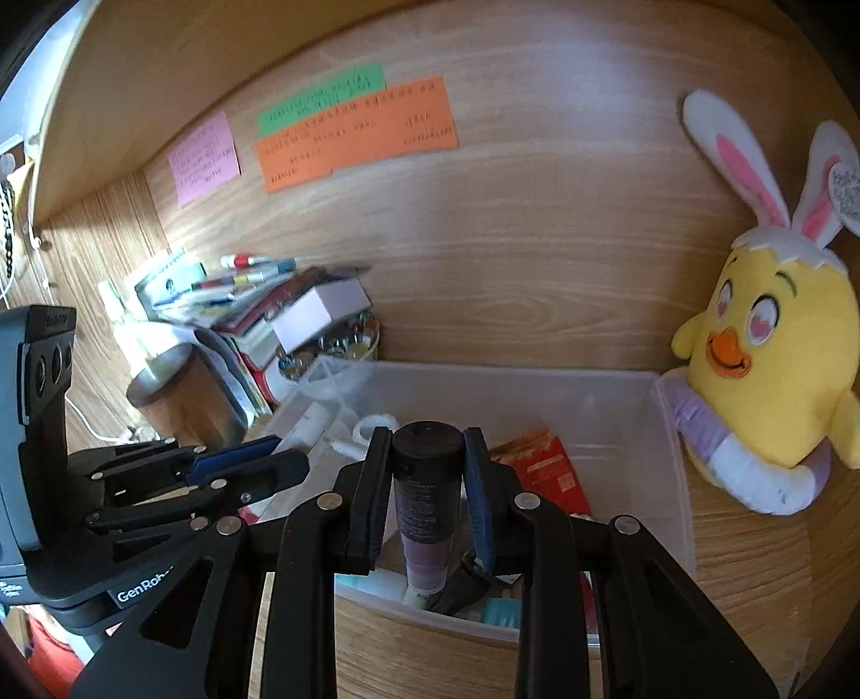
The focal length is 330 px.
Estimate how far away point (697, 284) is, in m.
0.208
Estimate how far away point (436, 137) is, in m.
0.220
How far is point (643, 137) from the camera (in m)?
0.162
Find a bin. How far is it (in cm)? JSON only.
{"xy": [672, 463], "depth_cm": 12.9}
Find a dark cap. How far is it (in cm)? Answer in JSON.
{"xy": [429, 444], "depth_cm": 10.9}
